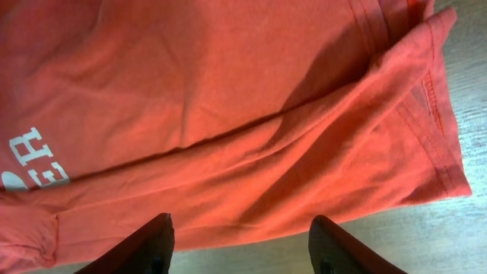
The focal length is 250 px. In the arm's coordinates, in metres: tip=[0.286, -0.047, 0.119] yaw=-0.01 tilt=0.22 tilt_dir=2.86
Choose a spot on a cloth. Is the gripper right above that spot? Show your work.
Cloth: at (244, 115)
Spot straight below the gripper: (273, 124)
Gap right in the image ≈ -0.025 m
Gap up in the image ≈ 0.005 m
Image right, in the arm's axes = (cos(yaw), sin(yaw)) = (cos(-0.01), sin(-0.01)) = (1.000, -0.010)
Image up, in the arm's axes = (-sin(yaw), cos(yaw)) = (0.010, 1.000)
Move = gap right · image right + gap up · image up = -0.025 · (1.000, -0.010) + 0.005 · (0.010, 1.000) = (-0.025, 0.005) m
Target = tip + move = (0.286, -0.047) + (-0.025, 0.005) = (0.261, -0.042) m
Distance to move = √((-0.025)² + 0.005²) = 0.025 m
Lined up (within 0.02 m)? 0.025 ≥ 0.02, so no
